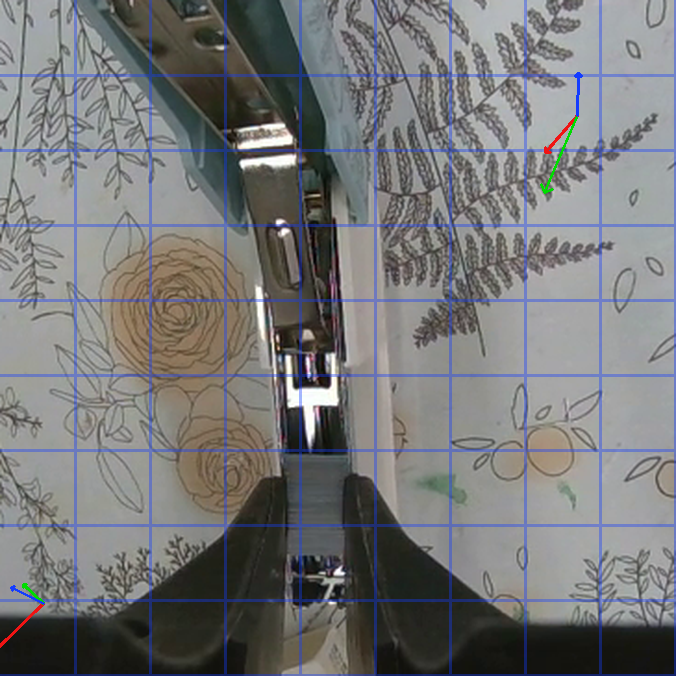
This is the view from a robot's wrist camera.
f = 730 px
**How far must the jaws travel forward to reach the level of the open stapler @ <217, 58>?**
0.018 m

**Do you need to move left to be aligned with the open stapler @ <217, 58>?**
Yes

